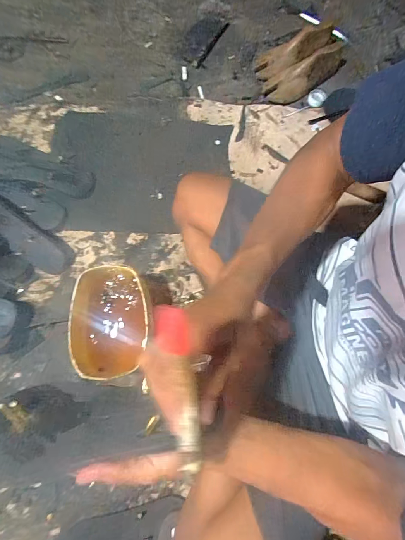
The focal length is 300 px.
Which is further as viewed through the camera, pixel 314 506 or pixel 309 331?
pixel 309 331

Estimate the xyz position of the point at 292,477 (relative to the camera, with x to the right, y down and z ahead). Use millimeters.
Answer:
(92, 210, 303)

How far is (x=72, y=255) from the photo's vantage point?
648 mm

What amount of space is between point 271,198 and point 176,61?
2.006 feet

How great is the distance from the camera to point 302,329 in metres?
0.508

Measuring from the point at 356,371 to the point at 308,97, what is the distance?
697 millimetres

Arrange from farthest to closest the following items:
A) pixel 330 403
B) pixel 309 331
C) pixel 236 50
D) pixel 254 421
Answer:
1. pixel 236 50
2. pixel 309 331
3. pixel 330 403
4. pixel 254 421

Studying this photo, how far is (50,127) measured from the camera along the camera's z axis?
2.309 feet

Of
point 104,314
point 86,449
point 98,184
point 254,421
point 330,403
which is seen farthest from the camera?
point 98,184

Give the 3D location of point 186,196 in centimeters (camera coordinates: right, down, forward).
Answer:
(-2.9, -13.7, 55.0)

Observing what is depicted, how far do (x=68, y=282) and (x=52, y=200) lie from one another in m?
0.186

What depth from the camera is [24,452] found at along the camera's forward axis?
0.285 metres

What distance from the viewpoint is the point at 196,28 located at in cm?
74.5

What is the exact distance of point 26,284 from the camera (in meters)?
0.646

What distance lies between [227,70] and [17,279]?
0.752m

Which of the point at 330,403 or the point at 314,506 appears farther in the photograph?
the point at 330,403

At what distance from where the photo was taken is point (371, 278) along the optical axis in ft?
0.890

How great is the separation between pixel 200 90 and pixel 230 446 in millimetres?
775

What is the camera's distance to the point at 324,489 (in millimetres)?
299

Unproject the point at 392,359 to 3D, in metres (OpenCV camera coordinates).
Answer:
(0.162, 0.076, 0.247)

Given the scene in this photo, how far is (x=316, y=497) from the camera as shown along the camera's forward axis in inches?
11.77

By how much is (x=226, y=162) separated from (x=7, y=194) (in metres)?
0.478

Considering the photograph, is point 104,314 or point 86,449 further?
point 104,314
